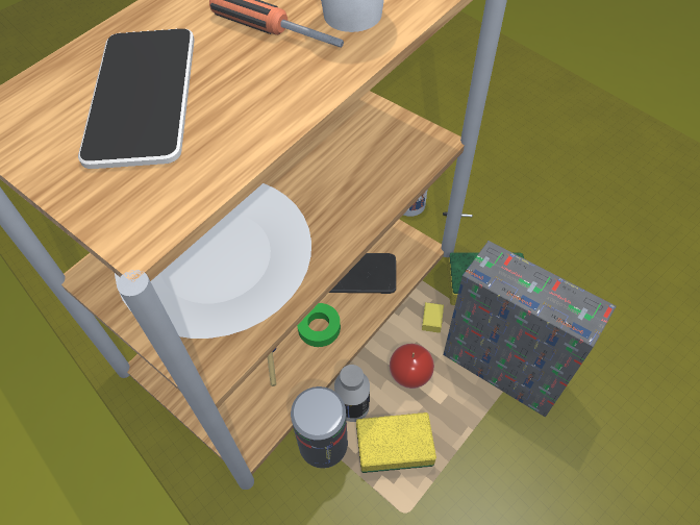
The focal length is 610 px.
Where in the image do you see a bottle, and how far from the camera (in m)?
(353, 392), 0.779 m

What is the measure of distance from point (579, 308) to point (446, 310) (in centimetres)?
27.0

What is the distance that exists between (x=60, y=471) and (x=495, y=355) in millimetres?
1153

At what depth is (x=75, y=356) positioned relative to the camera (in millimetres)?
908

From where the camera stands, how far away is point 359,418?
2.756 ft

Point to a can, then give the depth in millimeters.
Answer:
(320, 426), 718 millimeters

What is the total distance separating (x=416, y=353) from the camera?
2.760 ft

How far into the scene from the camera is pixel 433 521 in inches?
30.45

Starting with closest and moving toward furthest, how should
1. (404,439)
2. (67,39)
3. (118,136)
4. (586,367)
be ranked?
(118,136), (404,439), (586,367), (67,39)

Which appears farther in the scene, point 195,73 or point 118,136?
point 195,73

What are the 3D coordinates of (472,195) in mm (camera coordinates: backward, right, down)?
(-1073, 212, -116)

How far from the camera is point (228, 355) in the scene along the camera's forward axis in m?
0.63

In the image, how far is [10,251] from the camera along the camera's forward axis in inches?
40.21

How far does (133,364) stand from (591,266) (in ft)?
2.35

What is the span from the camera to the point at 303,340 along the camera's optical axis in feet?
2.95

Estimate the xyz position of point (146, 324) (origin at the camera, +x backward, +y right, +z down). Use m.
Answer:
(-0.428, -0.143, 0.044)

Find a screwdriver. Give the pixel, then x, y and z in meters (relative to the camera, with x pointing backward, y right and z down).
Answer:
[265,19], at (-0.534, -0.074, -0.212)

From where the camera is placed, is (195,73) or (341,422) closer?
(195,73)

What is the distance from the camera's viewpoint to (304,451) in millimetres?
772

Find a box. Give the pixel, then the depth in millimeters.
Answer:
(523, 327), 727 millimeters

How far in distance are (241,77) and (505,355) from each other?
48.8 centimetres
